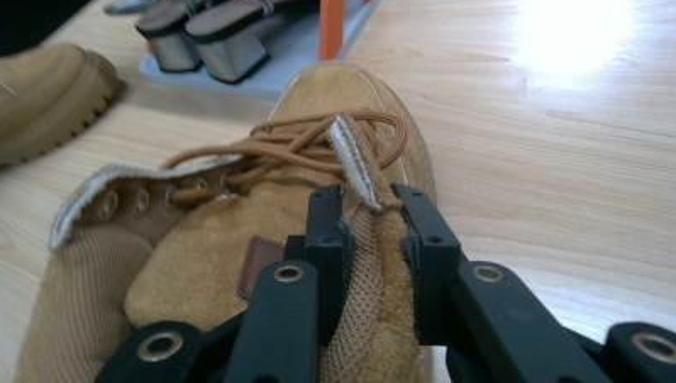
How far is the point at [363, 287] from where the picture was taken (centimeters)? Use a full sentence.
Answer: From the lens, the point at [363, 287] is about 7.8 cm away.
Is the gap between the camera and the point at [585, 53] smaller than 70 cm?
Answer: yep
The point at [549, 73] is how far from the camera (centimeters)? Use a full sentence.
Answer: The point at [549, 73] is at a depth of 27.9 cm.
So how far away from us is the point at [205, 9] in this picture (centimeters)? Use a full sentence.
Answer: The point at [205, 9] is at a depth of 34.4 cm.
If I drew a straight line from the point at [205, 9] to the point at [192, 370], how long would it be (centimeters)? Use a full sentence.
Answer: The 3D distance between the point at [205, 9] and the point at [192, 370] comes to 36.6 cm.
